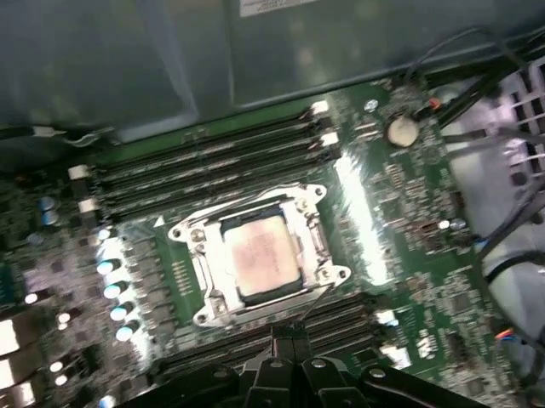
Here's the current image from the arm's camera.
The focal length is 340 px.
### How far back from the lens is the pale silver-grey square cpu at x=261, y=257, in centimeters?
Somewhere near 20.8 cm.

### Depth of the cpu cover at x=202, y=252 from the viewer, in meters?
0.210 m, roughly.

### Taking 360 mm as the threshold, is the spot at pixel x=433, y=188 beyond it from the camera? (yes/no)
No

